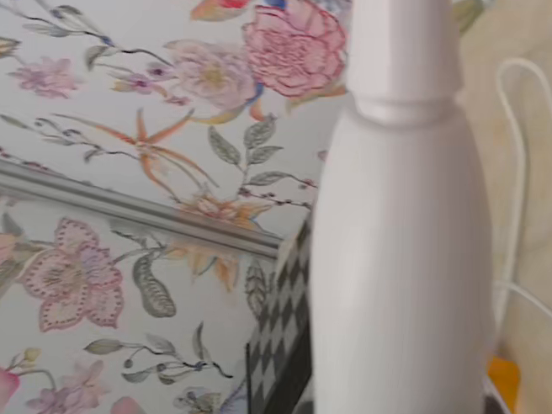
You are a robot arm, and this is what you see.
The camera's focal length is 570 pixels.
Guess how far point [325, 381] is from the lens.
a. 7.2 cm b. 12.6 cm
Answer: a
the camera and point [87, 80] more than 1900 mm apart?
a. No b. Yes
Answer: a
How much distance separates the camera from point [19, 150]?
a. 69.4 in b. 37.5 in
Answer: b
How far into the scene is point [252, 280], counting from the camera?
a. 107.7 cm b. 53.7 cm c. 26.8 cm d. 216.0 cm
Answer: a
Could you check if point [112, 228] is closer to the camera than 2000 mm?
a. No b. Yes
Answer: b
